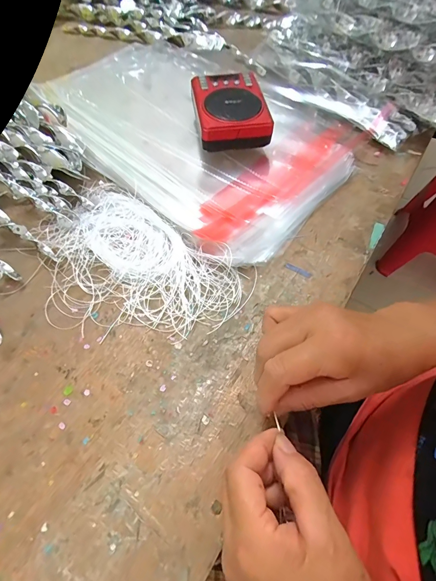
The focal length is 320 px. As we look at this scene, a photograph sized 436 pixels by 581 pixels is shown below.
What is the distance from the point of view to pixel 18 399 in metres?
0.278

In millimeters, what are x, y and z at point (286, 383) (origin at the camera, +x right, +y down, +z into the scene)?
(43, 58, 198)

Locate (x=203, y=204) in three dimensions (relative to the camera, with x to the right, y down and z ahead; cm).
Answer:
(-1.7, -10.0, 36.9)

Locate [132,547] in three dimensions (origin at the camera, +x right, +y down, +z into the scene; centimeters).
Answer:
(-6.1, 18.3, 22.7)

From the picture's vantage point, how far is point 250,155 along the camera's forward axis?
0.421 m

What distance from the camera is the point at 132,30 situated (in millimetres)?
611

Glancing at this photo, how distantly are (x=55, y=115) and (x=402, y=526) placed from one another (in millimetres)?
588

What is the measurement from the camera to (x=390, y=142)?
429mm

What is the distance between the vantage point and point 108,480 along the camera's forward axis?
24.8 cm

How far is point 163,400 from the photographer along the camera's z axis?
0.277 meters

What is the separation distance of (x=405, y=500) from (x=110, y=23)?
2.836 feet

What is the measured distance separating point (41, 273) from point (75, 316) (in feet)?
0.226

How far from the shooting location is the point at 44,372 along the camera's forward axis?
289mm

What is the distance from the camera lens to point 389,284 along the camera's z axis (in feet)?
3.904

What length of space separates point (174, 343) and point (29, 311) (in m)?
0.153

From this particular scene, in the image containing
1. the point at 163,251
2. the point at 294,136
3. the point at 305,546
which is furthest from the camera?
the point at 294,136

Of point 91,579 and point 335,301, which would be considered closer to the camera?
point 91,579

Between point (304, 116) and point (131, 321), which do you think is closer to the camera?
point (131, 321)

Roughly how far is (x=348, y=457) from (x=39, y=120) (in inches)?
21.66

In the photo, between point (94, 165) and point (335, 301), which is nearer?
point (335, 301)

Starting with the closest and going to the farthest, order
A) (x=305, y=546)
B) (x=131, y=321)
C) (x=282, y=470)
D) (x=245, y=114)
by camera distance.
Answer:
(x=305, y=546) → (x=282, y=470) → (x=131, y=321) → (x=245, y=114)

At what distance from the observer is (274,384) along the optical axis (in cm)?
20.0

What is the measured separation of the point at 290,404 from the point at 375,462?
4.81 inches
